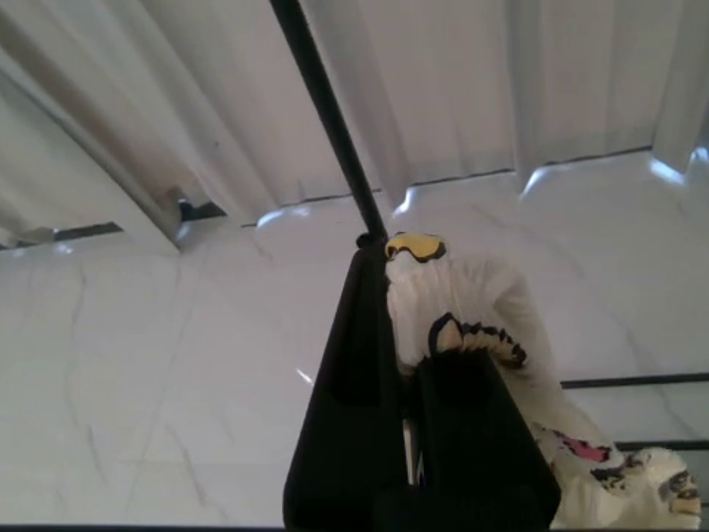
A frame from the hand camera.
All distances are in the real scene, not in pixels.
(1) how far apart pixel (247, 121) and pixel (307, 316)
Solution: 0.61 m
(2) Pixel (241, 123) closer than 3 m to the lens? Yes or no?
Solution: yes
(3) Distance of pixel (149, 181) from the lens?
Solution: 1.67 m
